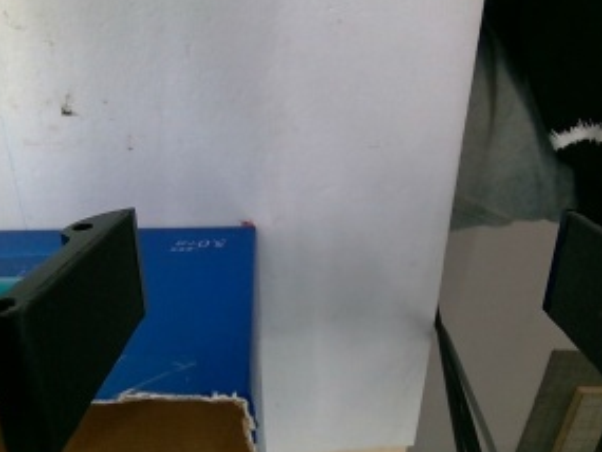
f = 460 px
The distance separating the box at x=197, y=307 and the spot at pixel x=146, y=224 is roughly 4.4 inches.
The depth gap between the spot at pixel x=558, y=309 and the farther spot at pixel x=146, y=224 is 8.6 inches.
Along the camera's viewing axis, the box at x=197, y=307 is 9.0 inches out.
